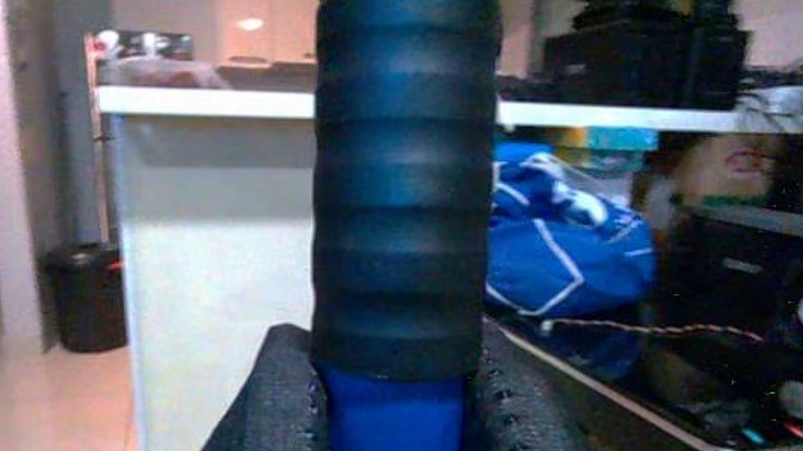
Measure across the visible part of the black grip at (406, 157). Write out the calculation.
Actual size ≈ 2.1 cm
Opposite edges: (318, 155), (491, 160)
Apparent size = √((491 − 318)² + (160 − 155)²) = 173 px
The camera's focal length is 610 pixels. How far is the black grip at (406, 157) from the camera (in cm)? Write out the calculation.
Distance = focal length × actual size ÷ apparent size = 610 × 2.1 ÷ 173 = 7.4 cm
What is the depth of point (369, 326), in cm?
7.3
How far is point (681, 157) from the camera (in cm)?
116.0
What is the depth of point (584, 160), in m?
1.03
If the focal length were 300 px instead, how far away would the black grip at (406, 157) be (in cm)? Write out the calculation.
Distance = focal length × actual size ÷ apparent size = 300 × 2.1 ÷ 173 = 3.6 cm
